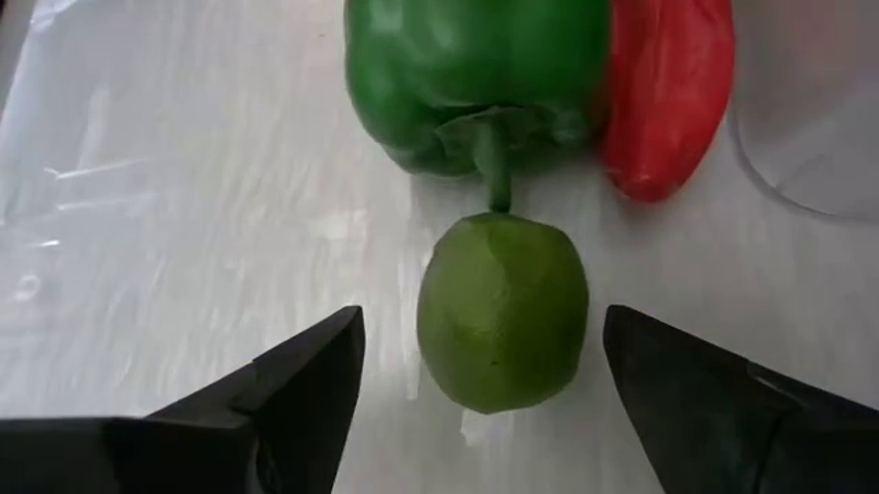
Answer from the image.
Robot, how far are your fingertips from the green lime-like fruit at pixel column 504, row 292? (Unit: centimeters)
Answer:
1.4 cm
